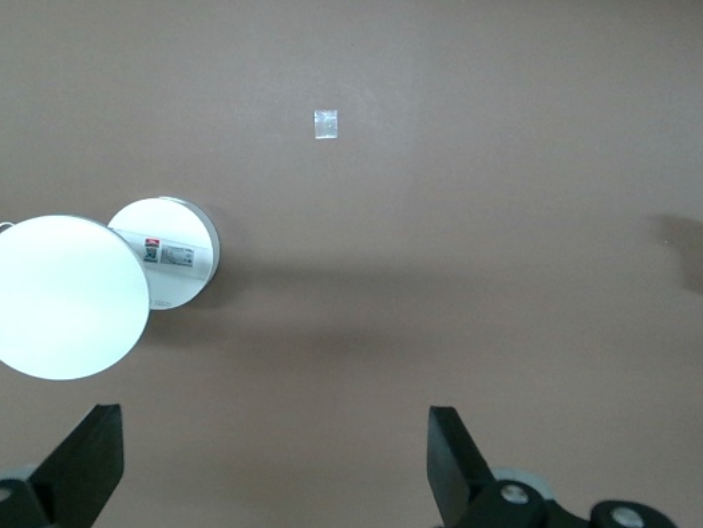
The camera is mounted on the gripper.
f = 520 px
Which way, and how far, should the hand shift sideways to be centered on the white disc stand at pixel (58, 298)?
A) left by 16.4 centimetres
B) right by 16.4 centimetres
A
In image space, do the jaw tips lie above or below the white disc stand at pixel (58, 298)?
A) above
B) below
B
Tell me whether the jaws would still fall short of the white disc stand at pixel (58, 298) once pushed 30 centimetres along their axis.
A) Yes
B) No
B
